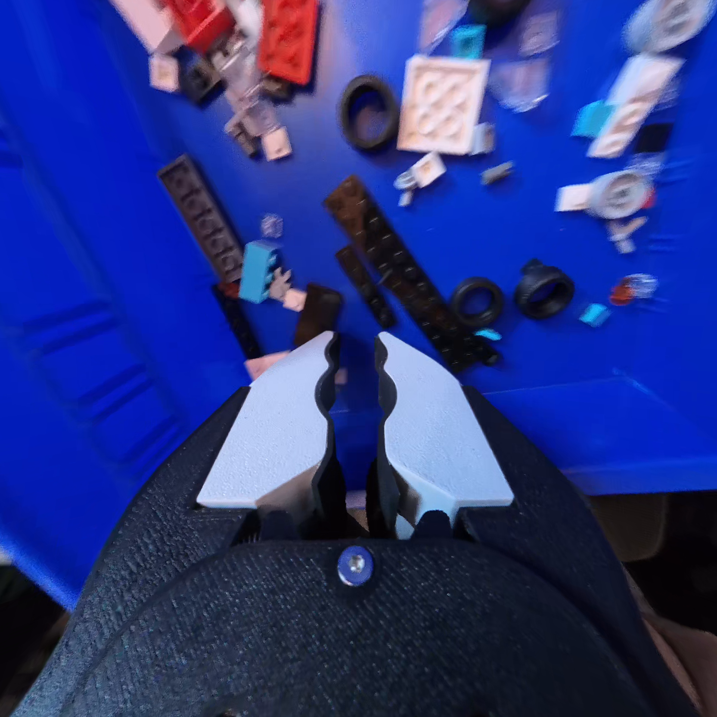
Ranking the point at (671, 542) and the point at (10, 26) by distance from the camera, which comes out farther? Reply in plain English.
Probably the point at (671, 542).
Ranking the point at (585, 68) and the point at (547, 353) by distance from the camera, which comes out farther? Reply in plain English.
Probably the point at (547, 353).
Ranking the point at (387, 220) and the point at (73, 408) by distance from the camera, which comes out farther? Reply in plain English.
Probably the point at (387, 220).
Could you estimate how far the point at (39, 172) is from the camera? Reply in plain English.
8.3 cm or so.
